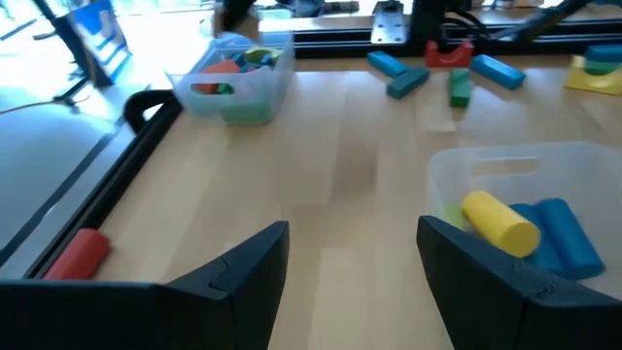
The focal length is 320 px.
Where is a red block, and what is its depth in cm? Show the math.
Location: (76, 263)
Opposite edges: (64, 249), (94, 273)
Size in pixels = √((94 − 64)² + (273 − 249)²) = 38 px
Physical size ≈ 3.3 cm
Distance from the camera = focal length × physical size ÷ size in pixels = 320 × 3.3 ÷ 38 = 27.8 cm
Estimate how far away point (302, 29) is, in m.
0.580
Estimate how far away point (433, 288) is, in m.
0.092
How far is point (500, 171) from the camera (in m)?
0.276
